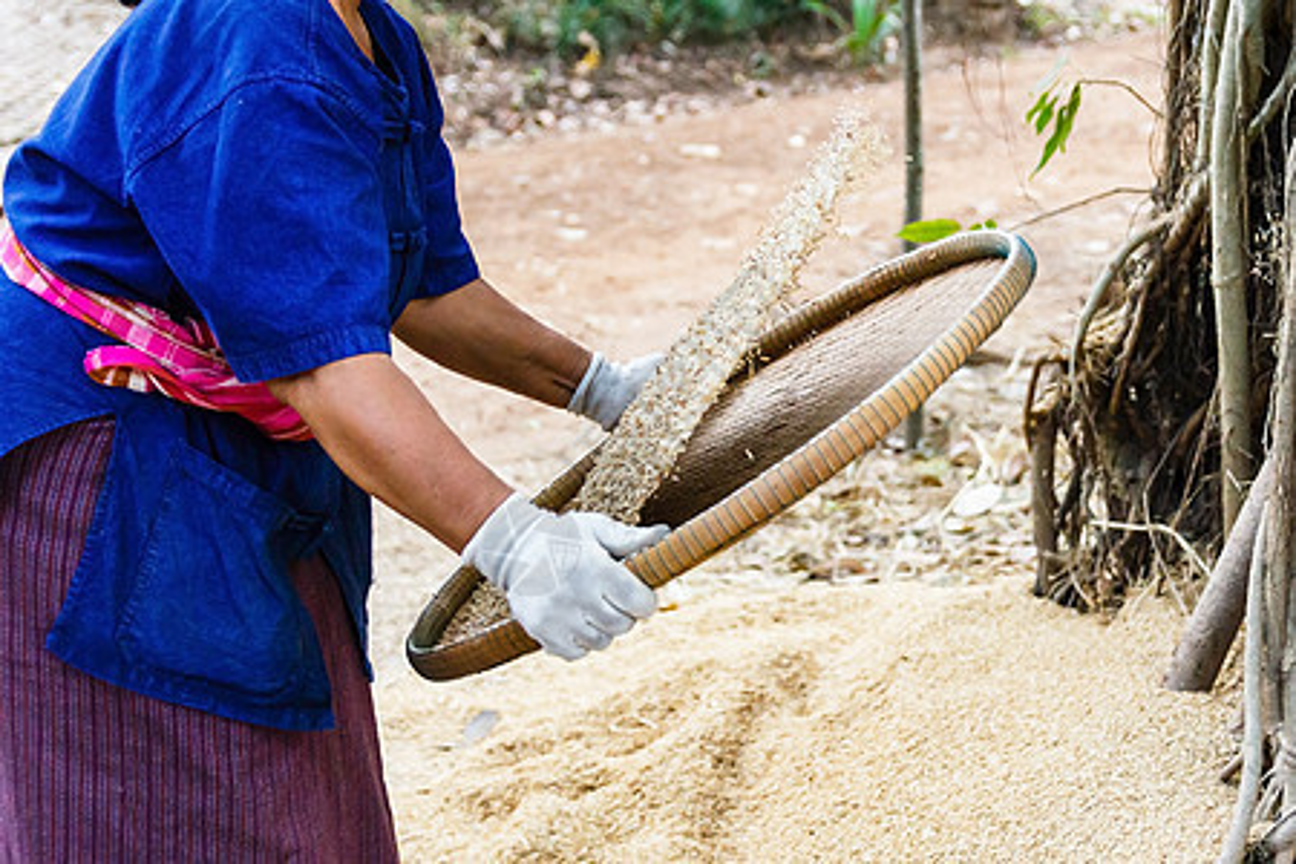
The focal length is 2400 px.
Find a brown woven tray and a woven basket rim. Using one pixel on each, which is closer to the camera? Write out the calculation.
Brown woven tray: pixel (787, 421), depth ≈ 235.3 cm
Woven basket rim: pixel (787, 468), depth ≈ 194.2 cm
Depths: 194.2 < 235.3
Answer: woven basket rim
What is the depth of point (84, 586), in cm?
214.1
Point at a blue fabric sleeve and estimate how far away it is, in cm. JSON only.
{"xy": [275, 226], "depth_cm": 195.2}
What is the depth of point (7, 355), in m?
2.159
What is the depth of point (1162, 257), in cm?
266.9
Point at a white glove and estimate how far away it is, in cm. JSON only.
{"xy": [563, 574], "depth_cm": 203.8}
